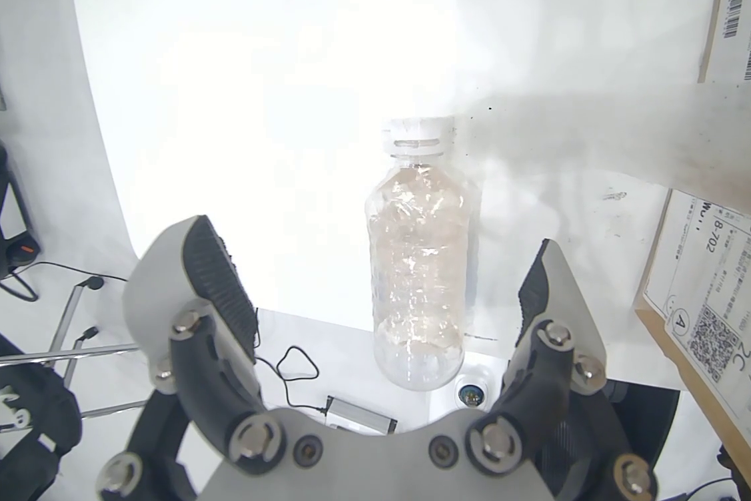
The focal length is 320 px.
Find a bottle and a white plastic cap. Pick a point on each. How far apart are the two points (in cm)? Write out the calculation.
Bottle: pixel (419, 212), depth ≈ 19.2 cm
White plastic cap: pixel (404, 136), depth ≈ 17.9 cm
Gap in the image plane ≈ 4.3 cm
Depth gap = 19.2 − 17.9 = 1.3 cm
Total distance = √(gap in the image plane² + depth gap²) = √(4.3² + 1.3²) = 4.5 cm
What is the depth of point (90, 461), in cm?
216.6
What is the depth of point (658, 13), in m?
0.158
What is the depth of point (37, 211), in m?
1.368
